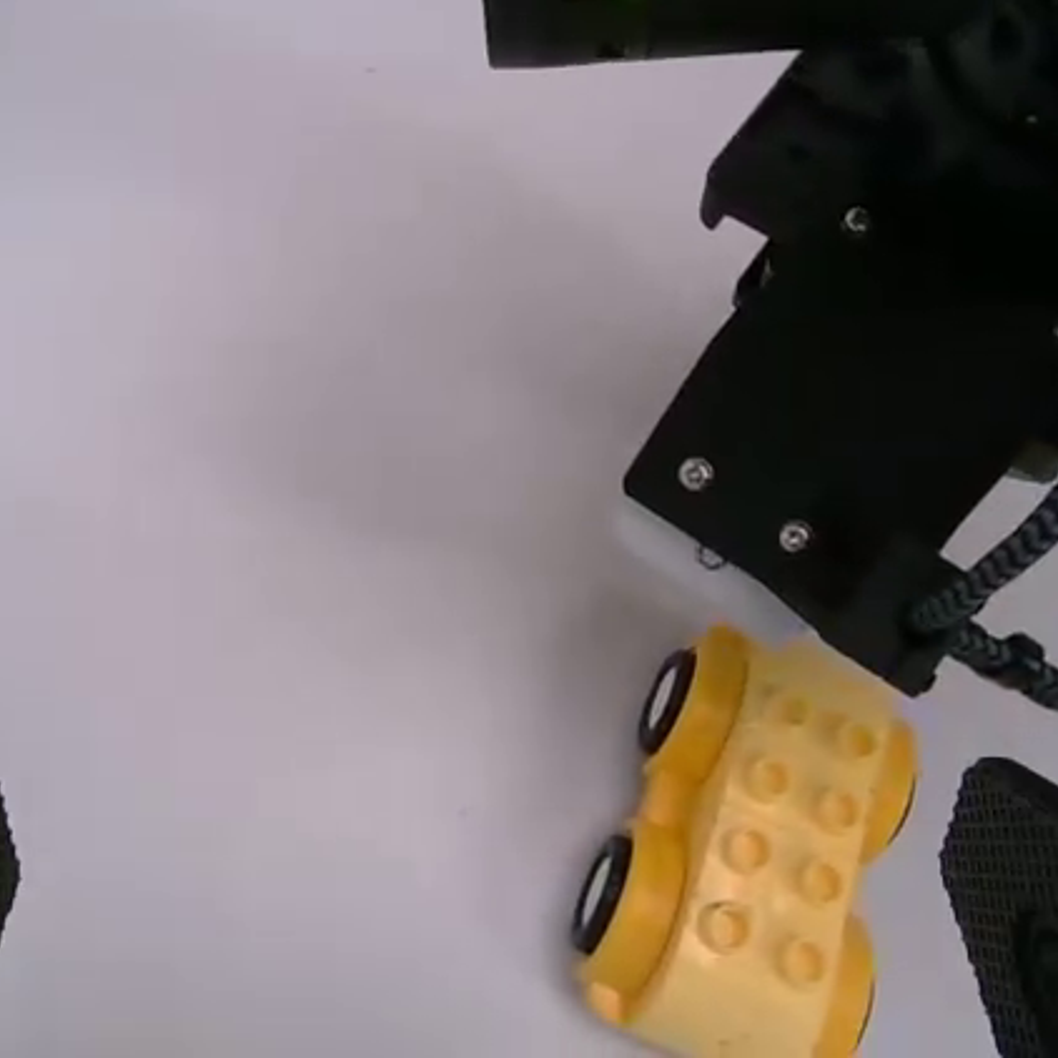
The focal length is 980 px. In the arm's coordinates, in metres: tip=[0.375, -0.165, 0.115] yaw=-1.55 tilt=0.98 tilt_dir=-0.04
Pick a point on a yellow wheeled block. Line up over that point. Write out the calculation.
Yellow wheeled block: at (778, 831)
Spot straight below the gripper: (431, 936)
Offset right in the picture ≈ 0.072 m
Offset up in the picture ≈ 0.018 m
Picture right, in the arm's axes = (cos(yaw), sin(yaw)) = (cos(-1.55), sin(-1.55)) = (0.021, -1.000)
Picture up, in the arm's axes = (-sin(yaw), cos(yaw)) = (1.000, 0.021)
Move = offset right * picture right + offset up * picture up = 0.072 * (0.021, -1.000) + 0.018 * (1.000, 0.021) = (0.020, -0.072) m
New position = tip + move = (0.375, -0.165) + (0.020, -0.072) = (0.395, -0.237) m
Length of the move = sqrt(0.020^2 + (-0.072)^2) = 0.075 m
Lined up before the move (within 0.02 m)? 0.075 >= 0.02, so no
